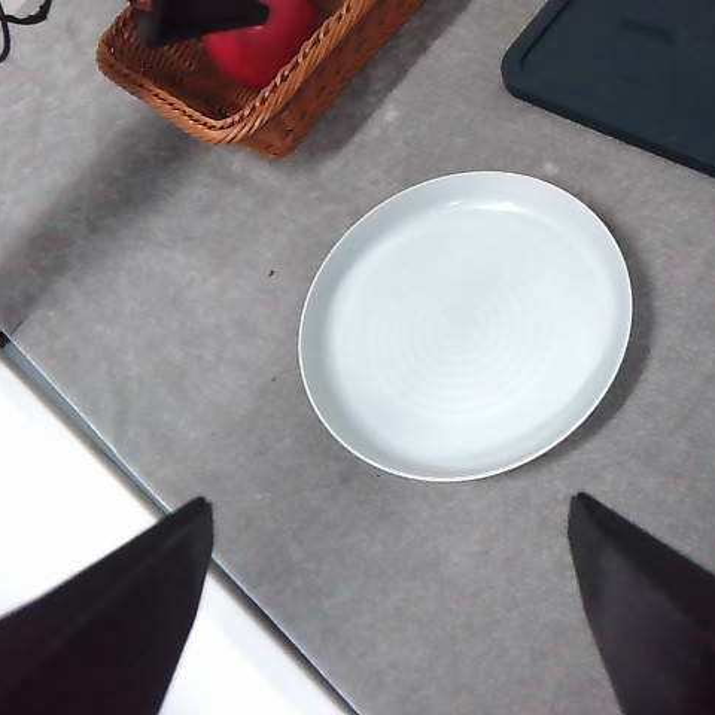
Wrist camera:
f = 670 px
Which way does the red tomato seen at (x=248, y=55) travel if it's shoved inward, toward the photo's middle, right or left?
A) right B) left
A) right
Which half of a non-mirrored copy of this photo contains the red tomato seen at (x=248, y=55), left or right?
A) right B) left
B) left
